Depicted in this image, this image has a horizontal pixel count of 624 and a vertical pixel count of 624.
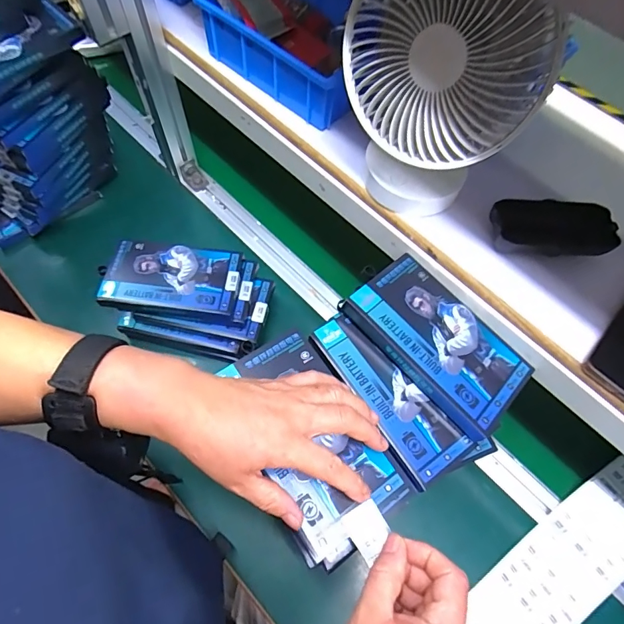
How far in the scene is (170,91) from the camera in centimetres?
58.6

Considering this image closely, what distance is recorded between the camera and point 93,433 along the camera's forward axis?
0.311m

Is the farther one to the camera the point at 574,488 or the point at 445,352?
the point at 574,488

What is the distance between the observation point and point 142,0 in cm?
51.8

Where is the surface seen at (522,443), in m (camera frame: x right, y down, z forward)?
(0.274, 0.171, 0.547)

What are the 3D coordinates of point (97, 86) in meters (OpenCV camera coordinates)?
(-0.301, -0.316, 0.591)

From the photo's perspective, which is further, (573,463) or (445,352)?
(573,463)

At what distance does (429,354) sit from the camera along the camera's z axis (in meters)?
0.372

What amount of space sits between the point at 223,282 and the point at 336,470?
309 mm

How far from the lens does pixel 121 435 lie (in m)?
0.318

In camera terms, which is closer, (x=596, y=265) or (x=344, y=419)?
(x=344, y=419)

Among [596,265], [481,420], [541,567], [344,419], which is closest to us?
[344,419]

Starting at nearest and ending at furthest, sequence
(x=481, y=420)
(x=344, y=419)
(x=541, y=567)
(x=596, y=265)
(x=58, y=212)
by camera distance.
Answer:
1. (x=344, y=419)
2. (x=481, y=420)
3. (x=596, y=265)
4. (x=541, y=567)
5. (x=58, y=212)

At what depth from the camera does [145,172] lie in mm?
706

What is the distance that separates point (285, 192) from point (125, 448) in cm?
52.6

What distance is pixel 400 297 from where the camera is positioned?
0.396 metres

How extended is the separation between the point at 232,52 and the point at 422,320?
0.364m

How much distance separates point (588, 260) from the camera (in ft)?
1.318

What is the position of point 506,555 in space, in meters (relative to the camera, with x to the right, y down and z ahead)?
(0.227, 0.285, 0.493)

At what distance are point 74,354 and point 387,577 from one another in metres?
0.256

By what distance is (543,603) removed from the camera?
473 millimetres

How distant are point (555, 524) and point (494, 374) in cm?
26.7

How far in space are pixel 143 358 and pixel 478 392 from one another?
275mm
